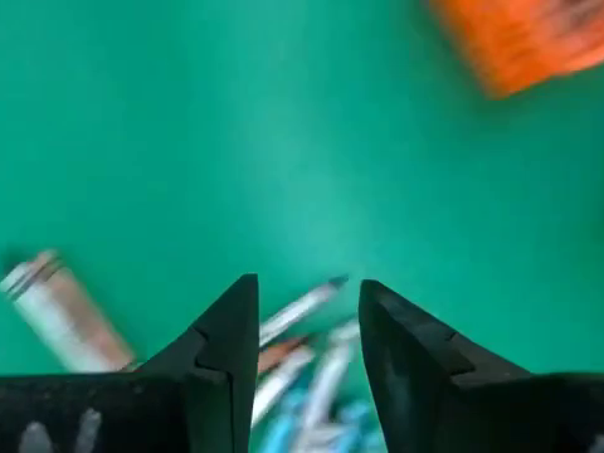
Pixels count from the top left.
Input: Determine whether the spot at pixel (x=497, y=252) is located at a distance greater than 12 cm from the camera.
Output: yes
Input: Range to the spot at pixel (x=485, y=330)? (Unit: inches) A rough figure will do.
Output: Its depth is about 8 in.
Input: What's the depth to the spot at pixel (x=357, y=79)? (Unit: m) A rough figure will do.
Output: That's 0.23 m.
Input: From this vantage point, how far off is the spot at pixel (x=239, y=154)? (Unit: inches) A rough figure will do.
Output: Approximately 8 in.
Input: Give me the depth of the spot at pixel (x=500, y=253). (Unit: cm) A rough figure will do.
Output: It's about 22 cm away.
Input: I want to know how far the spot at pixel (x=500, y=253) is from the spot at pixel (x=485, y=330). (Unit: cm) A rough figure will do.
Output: Roughly 4 cm in a straight line.
